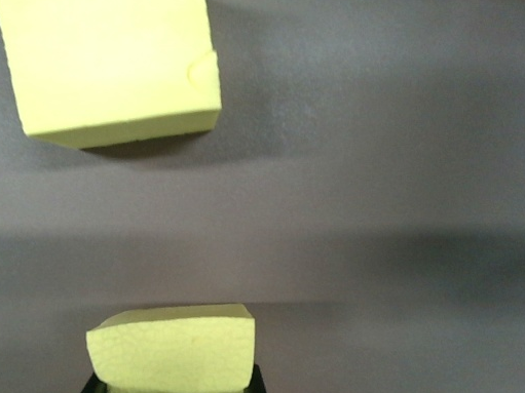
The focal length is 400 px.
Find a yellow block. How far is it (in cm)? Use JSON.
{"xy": [112, 69], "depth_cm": 12.3}
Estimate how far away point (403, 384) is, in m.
0.204
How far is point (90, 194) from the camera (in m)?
0.187
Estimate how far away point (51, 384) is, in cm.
20.2
